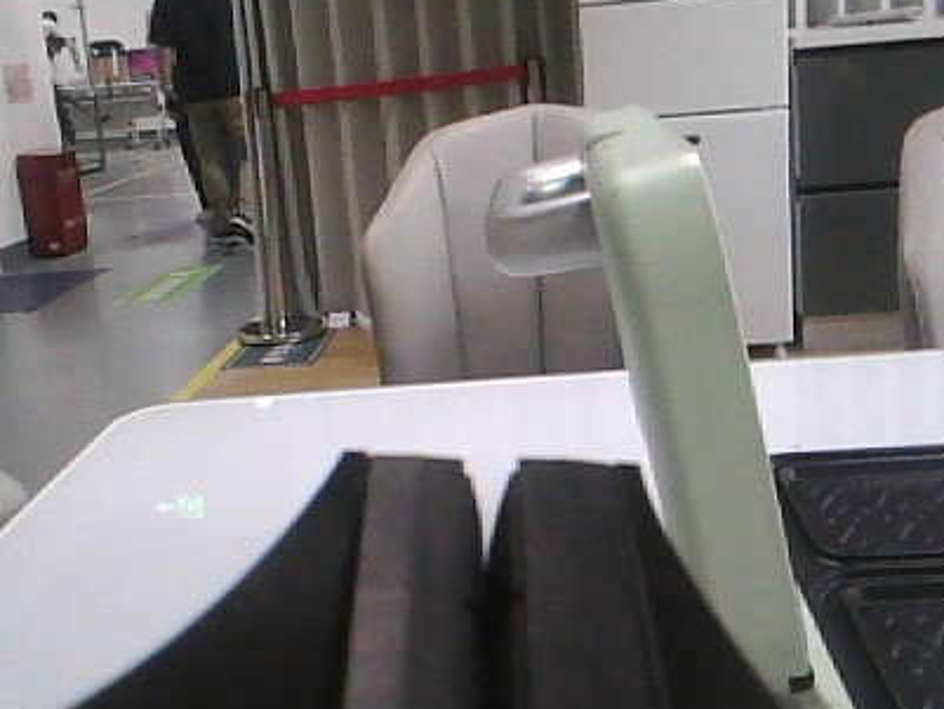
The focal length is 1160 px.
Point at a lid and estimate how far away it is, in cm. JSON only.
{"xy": [655, 213], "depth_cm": 32.3}
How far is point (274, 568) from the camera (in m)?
0.093
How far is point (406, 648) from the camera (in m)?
0.086
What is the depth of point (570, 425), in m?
0.829
